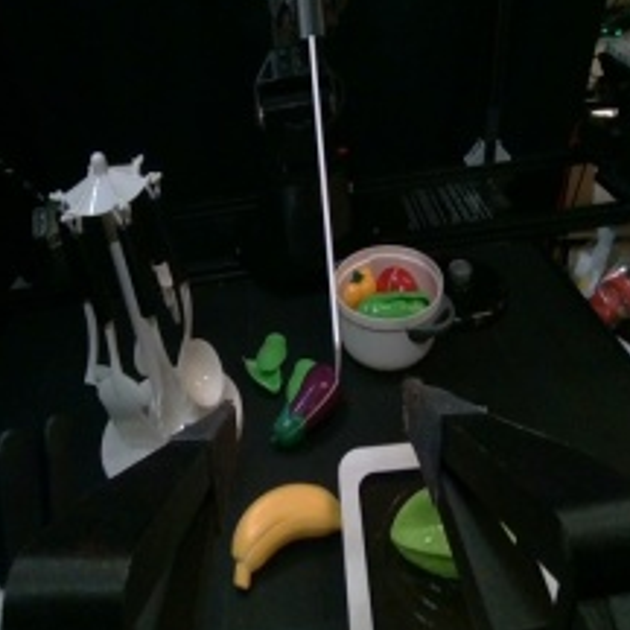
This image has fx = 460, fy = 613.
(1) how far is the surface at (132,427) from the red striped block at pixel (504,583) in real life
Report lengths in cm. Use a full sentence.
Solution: I can't find the red striped block in this picture.
(2) I want to know how far the eggplant is from the camera. Report lengths in cm. Use a full sentence.
Solution: The estimated depth of the eggplant from the camera is 40.7cm.
(3) Which object, the surface at (354,333) or the surface at (228,226), has more distance to the camera? Use a full sentence.
Solution: Of the surface at (354,333) and the surface at (228,226), the one sitting further away is the surface at (228,226).
(4) please estimate depth for the banana
Report lengths in cm. Use a full sentence.
Solution: Measured from the camera, the banana is 33.2cm away.
